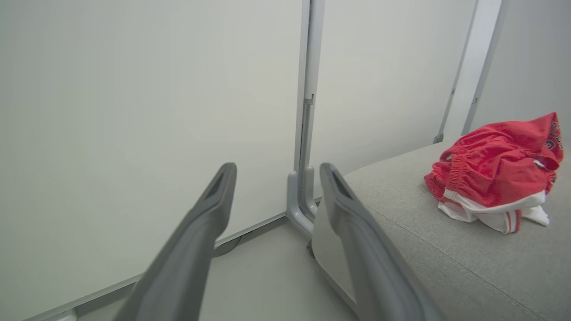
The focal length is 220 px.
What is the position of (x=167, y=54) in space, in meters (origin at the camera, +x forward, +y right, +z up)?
(0.446, -0.246, 0.206)

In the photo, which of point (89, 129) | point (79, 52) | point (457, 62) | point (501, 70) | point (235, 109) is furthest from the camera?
point (457, 62)

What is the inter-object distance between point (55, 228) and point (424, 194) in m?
0.763

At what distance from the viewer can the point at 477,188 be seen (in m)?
0.336

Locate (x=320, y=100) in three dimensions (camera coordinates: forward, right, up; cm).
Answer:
(73.6, 11.7, 17.8)

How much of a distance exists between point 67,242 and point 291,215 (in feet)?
2.036

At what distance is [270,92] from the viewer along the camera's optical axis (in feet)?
2.023

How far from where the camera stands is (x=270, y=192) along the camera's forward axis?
0.745m

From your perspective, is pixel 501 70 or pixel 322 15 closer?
pixel 322 15

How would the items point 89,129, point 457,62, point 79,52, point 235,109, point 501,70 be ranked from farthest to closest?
point 457,62 > point 501,70 > point 235,109 > point 89,129 > point 79,52

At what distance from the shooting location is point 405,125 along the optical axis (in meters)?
1.102

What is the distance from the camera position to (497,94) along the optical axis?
3.432 feet

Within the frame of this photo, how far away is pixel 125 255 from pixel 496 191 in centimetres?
77.8

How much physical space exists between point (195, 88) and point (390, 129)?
2.899ft

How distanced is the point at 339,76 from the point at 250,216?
1.836 ft

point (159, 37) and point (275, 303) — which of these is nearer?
point (159, 37)

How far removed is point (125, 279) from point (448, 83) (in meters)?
1.650

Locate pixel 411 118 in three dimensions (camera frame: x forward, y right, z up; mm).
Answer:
(1111, 644, 179)

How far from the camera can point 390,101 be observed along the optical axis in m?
0.952

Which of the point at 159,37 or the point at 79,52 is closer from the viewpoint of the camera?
the point at 79,52

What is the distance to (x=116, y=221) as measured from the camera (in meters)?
0.493

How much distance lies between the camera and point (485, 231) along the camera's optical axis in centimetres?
33.7

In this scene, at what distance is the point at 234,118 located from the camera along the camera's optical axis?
0.581 m
